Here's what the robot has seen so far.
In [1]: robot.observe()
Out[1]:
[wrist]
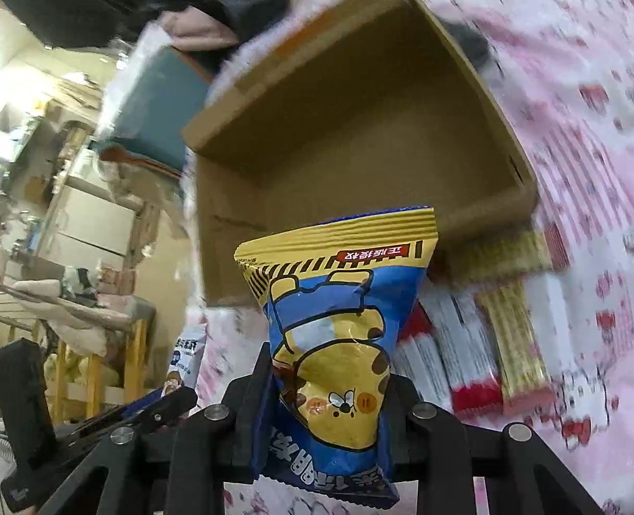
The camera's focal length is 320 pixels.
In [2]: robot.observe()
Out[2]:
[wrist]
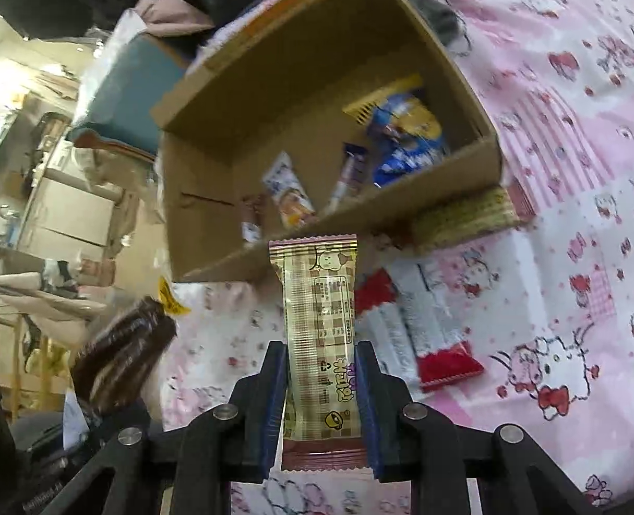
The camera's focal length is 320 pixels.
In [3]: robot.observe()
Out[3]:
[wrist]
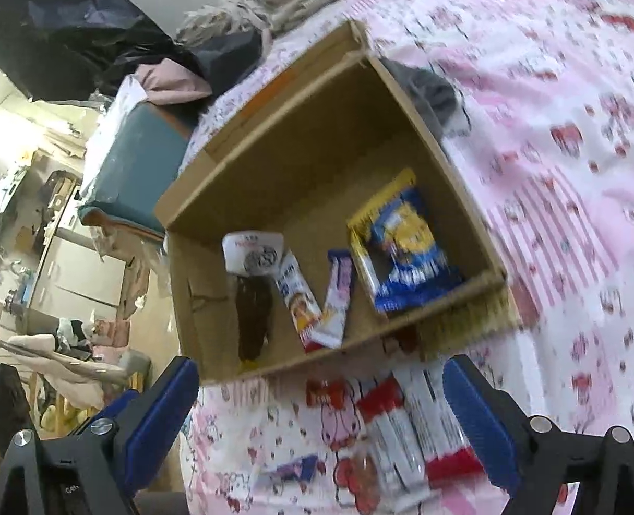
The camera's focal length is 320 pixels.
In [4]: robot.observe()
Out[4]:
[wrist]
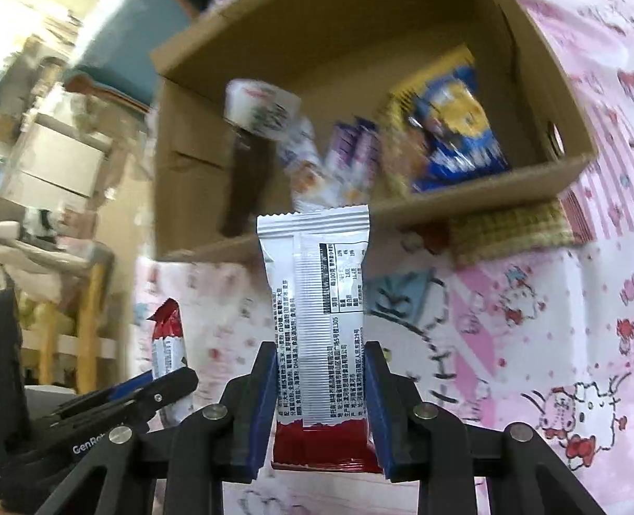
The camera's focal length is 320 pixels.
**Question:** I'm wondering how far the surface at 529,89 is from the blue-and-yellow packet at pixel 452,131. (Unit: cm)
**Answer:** The blue-and-yellow packet at pixel 452,131 and the surface at 529,89 sit about 6 cm from each other.

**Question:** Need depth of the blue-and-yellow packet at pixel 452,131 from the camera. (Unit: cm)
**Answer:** In this image, the depth of the blue-and-yellow packet at pixel 452,131 is roughly 18 cm.

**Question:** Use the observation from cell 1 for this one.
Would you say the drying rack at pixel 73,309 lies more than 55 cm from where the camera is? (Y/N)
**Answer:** Y

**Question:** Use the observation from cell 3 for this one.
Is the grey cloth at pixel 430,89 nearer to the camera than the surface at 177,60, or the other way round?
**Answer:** Between the surface at 177,60 and the grey cloth at pixel 430,89, the one that comes first in depth is the grey cloth at pixel 430,89.

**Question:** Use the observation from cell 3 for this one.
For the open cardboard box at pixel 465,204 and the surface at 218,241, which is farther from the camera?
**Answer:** Seen from the camera, of the open cardboard box at pixel 465,204 and the surface at 218,241 the further one is the surface at 218,241.

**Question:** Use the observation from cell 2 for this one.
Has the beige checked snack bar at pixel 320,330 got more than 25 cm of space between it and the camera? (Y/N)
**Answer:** N

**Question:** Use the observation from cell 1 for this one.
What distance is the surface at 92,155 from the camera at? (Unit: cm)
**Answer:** Along the camera's viewing axis, the surface at 92,155 is 230 cm out.

